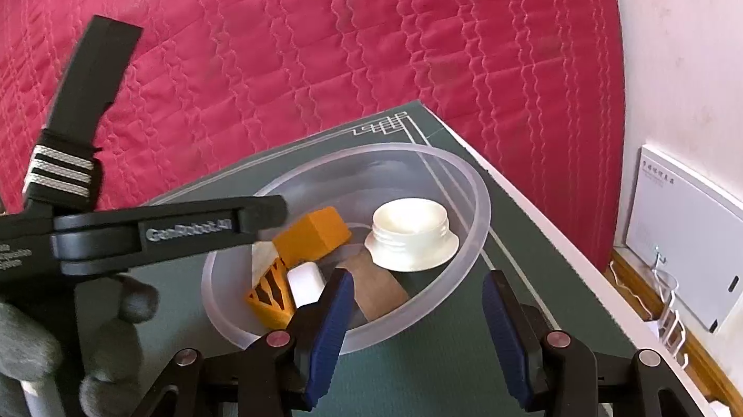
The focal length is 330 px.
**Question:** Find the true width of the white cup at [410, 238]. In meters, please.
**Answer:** 0.058 m

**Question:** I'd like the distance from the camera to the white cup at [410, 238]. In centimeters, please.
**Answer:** 19.8 cm

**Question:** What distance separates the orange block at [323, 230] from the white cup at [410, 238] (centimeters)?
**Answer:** 6.7 cm

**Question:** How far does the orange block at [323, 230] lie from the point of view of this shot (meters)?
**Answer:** 0.222 m

